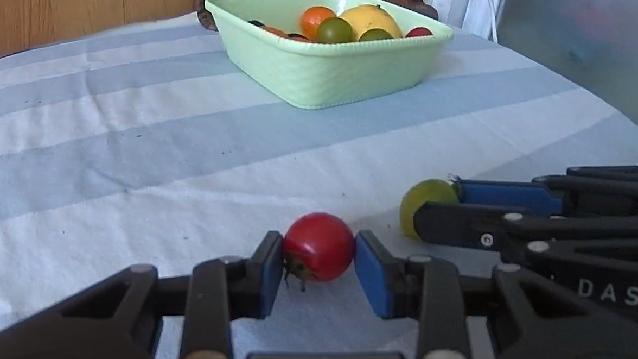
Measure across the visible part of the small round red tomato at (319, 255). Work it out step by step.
Actual size ≈ 2.5 cm
Opposite edges: (314, 213), (322, 280)
Apparent size = sqrt((322 - 314)^2 + (280 - 213)^2) = 67 px
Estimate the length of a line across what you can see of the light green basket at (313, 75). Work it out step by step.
Actual size ≈ 18.2 cm
Opposite edges: (226, 51), (445, 43)
Apparent size = sqrt((445 - 226)^2 + (51 - 43)^2) = 219 px
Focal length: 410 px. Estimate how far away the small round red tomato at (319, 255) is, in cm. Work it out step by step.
Distance from the camera = focal length * actual size / apparent size = 410 * 2.5 / 67 = 15.3 cm
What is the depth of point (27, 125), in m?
0.227
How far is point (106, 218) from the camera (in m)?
0.175
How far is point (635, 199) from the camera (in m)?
0.138
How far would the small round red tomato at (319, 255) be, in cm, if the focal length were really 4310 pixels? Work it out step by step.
Distance from the camera = focal length * actual size / apparent size = 4310 * 2.5 / 67 = 160.8 cm
